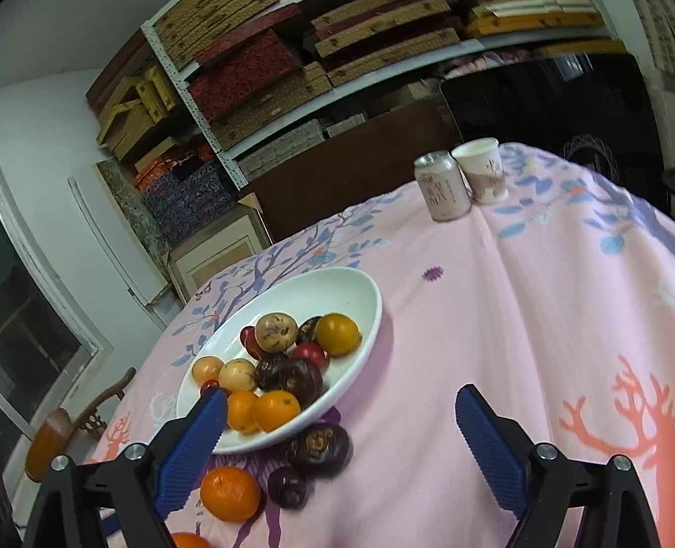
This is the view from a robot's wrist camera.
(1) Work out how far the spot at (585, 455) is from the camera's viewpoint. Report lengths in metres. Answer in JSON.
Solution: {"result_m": 0.098}
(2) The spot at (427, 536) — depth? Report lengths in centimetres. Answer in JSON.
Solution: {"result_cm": 11.5}
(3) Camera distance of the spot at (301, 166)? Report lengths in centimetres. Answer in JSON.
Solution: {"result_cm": 117.2}
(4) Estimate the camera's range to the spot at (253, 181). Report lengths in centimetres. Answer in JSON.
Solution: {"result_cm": 123.9}
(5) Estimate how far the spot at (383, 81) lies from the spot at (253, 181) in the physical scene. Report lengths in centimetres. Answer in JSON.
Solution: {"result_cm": 69.6}
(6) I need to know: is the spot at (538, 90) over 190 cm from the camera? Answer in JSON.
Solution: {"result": false}
